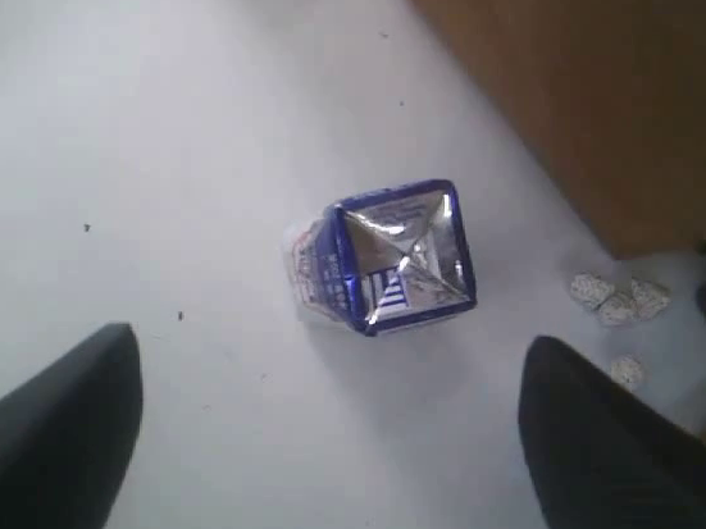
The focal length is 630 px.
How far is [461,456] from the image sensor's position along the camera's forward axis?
305 mm

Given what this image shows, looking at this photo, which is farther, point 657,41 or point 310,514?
point 310,514

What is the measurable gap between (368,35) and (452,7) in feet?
0.16

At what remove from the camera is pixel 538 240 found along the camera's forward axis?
1.051 feet

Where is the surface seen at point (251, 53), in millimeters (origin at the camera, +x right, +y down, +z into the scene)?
(-50, -104, 307)

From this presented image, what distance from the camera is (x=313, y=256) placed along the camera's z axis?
0.760 feet

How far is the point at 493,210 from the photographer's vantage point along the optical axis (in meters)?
0.32

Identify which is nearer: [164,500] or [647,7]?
[647,7]

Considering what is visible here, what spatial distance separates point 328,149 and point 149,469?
168 millimetres

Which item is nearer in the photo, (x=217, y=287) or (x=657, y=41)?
(x=657, y=41)

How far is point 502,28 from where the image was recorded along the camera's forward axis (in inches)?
10.49

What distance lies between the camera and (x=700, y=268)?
1.086 feet

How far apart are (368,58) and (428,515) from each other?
0.728ft

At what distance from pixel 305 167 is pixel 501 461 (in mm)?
169

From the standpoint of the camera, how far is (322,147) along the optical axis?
30.8cm

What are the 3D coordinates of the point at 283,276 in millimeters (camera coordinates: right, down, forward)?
(-33, 5, 300)

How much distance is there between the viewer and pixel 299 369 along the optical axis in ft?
0.97

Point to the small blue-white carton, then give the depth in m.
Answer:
(390, 260), 0.198 m
